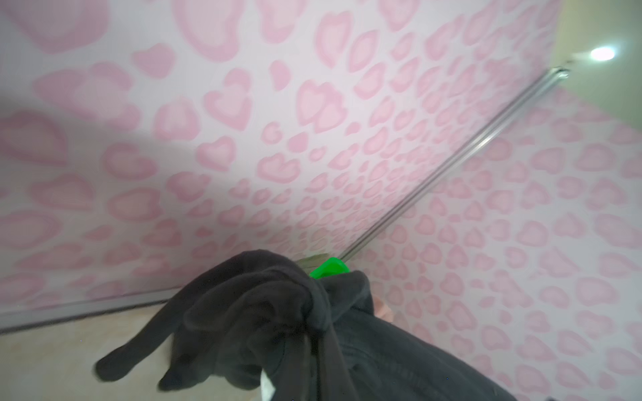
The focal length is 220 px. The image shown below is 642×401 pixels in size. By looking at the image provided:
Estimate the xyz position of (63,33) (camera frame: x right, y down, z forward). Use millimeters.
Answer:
(-208, -130, 186)

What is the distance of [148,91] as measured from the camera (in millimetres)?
243

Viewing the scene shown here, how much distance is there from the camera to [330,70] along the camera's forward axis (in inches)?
13.17

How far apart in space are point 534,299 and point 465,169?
1.295 ft

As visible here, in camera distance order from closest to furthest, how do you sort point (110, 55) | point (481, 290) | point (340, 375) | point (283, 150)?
point (340, 375) → point (110, 55) → point (283, 150) → point (481, 290)

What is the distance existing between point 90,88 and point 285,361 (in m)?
0.296

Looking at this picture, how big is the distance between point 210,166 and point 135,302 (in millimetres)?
344

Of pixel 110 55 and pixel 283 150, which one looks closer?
pixel 110 55

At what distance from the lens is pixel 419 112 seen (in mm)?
517

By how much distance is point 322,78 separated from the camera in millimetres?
338

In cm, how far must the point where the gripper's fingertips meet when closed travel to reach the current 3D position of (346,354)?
4.2

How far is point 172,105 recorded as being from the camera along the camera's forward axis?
0.867ft

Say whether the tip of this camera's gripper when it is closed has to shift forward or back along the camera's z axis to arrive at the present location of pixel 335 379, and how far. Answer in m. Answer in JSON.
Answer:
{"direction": "back", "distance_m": 0.032}

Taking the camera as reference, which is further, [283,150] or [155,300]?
[155,300]

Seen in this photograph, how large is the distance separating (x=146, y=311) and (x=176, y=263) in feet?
0.337

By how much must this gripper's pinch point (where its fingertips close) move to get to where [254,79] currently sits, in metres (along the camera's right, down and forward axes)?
(-0.075, -0.197, 0.195)

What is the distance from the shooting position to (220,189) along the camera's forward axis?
39.5 cm

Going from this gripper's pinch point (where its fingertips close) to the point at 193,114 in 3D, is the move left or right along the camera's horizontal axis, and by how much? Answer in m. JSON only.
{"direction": "left", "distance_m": 0.150}

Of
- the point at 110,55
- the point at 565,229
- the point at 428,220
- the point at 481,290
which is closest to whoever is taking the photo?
the point at 110,55

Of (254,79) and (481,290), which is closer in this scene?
(254,79)

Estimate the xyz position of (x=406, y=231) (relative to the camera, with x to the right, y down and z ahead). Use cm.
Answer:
(35.9, 11.3, 86.6)

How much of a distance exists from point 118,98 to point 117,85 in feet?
0.044

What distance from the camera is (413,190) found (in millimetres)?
838

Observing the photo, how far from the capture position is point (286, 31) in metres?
0.269

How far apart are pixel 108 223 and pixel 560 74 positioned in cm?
108.9

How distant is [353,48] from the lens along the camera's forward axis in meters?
0.328

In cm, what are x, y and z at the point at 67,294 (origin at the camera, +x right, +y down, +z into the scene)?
(-43.0, 15.6, 39.2)
